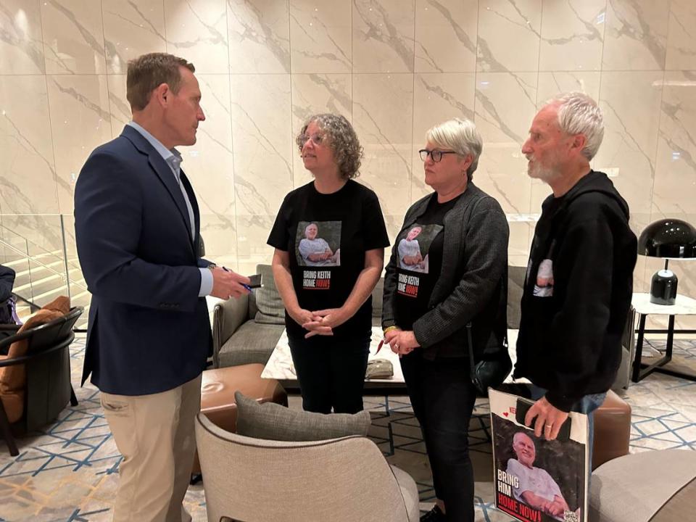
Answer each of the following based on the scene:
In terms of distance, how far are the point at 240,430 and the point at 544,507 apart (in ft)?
3.20

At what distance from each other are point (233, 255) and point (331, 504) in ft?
13.5

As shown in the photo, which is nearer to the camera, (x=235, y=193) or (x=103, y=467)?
(x=103, y=467)

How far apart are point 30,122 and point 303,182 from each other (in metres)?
2.86

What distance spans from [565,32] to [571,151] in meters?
3.98

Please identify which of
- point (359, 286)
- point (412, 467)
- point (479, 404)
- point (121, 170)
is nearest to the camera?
point (121, 170)

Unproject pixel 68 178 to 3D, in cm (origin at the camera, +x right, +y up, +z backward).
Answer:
(-291, 86, -530)

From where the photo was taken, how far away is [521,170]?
5.02 meters

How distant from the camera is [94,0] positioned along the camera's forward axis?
16.1 feet

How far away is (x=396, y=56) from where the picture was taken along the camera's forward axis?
15.9 feet

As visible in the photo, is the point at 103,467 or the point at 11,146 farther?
the point at 11,146

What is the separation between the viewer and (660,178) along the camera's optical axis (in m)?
4.96

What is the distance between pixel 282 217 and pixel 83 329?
3.92m

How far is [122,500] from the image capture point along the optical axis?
5.36 ft

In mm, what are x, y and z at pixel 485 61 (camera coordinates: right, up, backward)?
(1304, 1889, -4832)

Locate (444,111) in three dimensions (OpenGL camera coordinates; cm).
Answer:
(94, 145, -493)

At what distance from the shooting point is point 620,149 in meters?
4.93

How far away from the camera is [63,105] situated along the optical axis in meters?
5.13

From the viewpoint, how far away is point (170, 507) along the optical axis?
5.69 feet

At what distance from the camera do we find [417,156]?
16.5 ft

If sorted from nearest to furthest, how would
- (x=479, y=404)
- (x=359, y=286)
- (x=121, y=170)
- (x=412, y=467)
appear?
(x=121, y=170)
(x=359, y=286)
(x=412, y=467)
(x=479, y=404)

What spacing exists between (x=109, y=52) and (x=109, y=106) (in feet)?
1.66

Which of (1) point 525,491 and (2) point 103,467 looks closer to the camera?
(1) point 525,491
